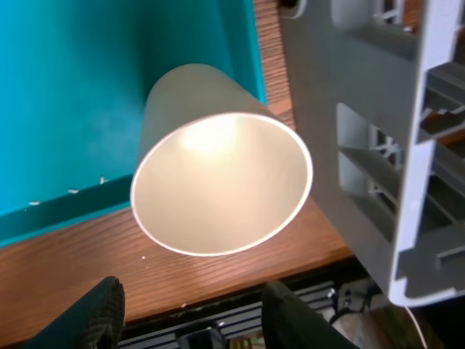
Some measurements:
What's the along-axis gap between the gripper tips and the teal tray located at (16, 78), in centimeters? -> approximately 11 centimeters
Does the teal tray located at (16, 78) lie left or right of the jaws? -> left
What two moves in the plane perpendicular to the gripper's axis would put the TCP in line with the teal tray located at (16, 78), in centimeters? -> left 10 centimeters, up 5 centimeters
